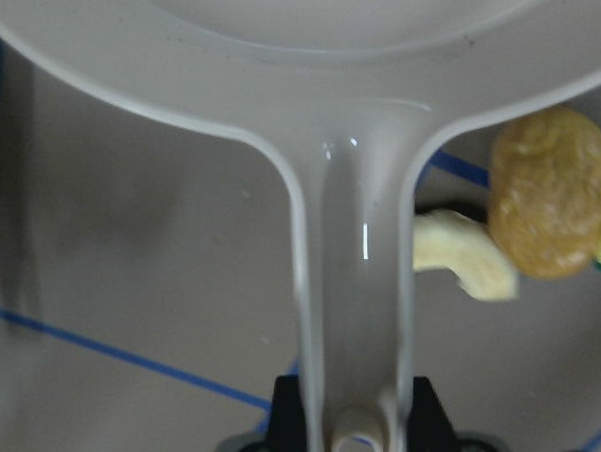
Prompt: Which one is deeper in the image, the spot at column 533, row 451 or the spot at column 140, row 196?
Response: the spot at column 533, row 451

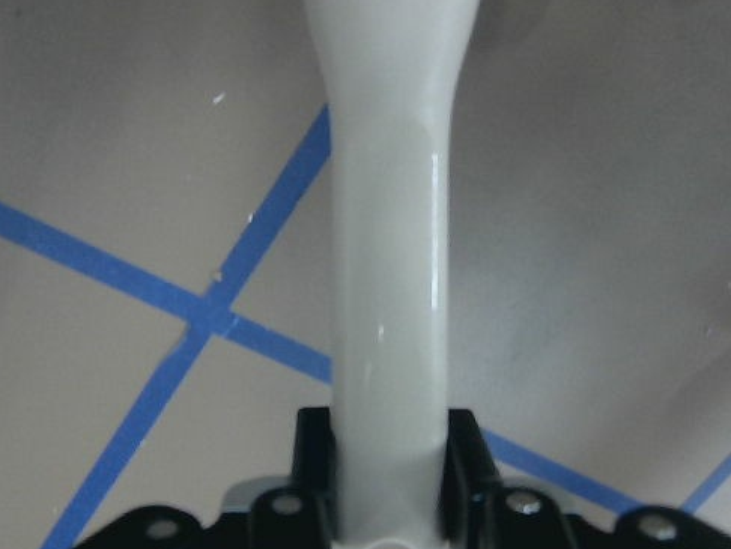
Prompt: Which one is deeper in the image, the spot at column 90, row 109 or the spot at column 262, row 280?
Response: the spot at column 262, row 280

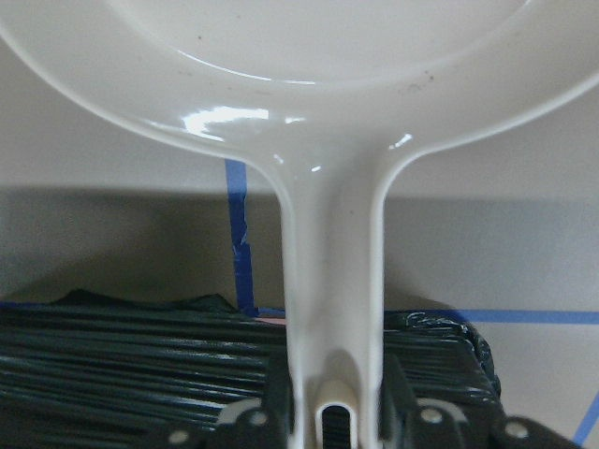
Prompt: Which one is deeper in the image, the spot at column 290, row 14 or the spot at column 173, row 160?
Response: the spot at column 173, row 160

